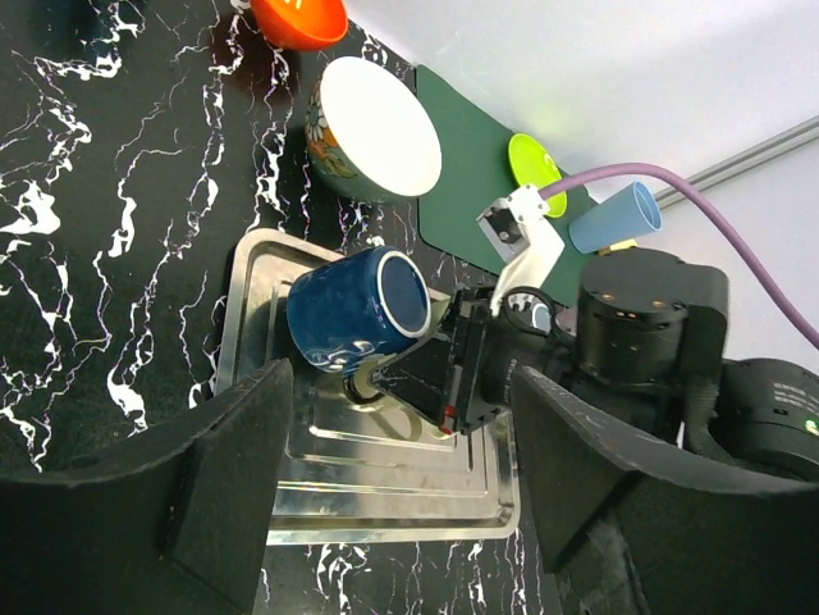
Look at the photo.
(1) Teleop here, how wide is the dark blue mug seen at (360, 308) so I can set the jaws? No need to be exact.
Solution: 8 cm.
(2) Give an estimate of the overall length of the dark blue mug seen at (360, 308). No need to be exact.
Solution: 11 cm.
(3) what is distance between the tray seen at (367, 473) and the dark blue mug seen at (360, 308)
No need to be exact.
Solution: 17 cm.
